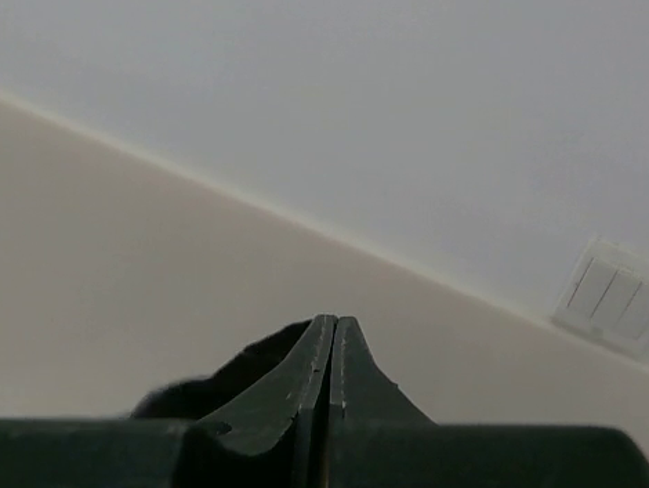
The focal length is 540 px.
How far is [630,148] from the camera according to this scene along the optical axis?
1.496 feet

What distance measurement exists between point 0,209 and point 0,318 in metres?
0.137

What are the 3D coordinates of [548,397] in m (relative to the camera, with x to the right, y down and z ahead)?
(0.206, 0.141, 0.480)

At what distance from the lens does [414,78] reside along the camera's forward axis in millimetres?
496

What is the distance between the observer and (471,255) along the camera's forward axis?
51.6 centimetres

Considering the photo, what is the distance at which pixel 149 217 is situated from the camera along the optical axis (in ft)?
1.933

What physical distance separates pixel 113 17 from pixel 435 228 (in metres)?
0.399

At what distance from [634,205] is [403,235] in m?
0.210

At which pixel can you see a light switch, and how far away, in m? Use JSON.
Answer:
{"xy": [617, 293], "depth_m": 0.484}

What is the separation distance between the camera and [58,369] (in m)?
0.669

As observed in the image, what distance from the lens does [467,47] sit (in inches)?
18.77

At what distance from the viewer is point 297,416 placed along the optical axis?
0.081m

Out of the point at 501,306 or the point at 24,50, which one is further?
the point at 24,50

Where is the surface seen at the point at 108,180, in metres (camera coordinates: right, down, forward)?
(-0.233, -0.068, 0.602)

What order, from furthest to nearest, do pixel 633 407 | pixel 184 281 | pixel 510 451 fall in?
pixel 184 281
pixel 633 407
pixel 510 451

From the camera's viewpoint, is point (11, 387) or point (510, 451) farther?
point (11, 387)

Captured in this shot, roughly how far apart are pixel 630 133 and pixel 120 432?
514mm

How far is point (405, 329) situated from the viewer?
1.681ft
